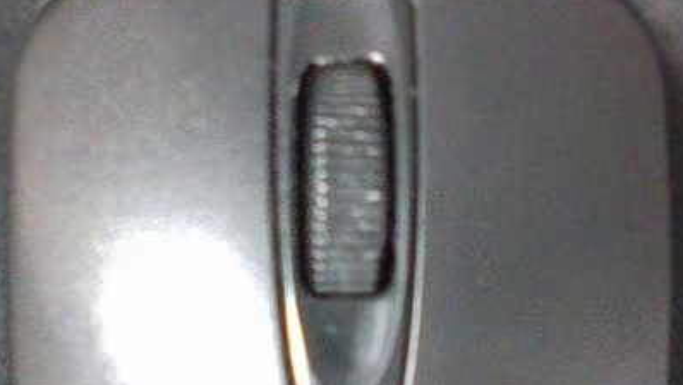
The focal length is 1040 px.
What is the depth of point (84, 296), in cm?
9.2
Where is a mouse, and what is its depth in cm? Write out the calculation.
Pixel: (340, 188)
Endpoints: (11, 256), (671, 256)
Span in pixels = 671 - 11 = 660 px
Physical span ≈ 6.0 cm
Distance = focal length · physical span / span in pixels = 1040 · 6.0 / 660 = 9.5 cm
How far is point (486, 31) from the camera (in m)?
0.092
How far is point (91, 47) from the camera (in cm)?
9.3
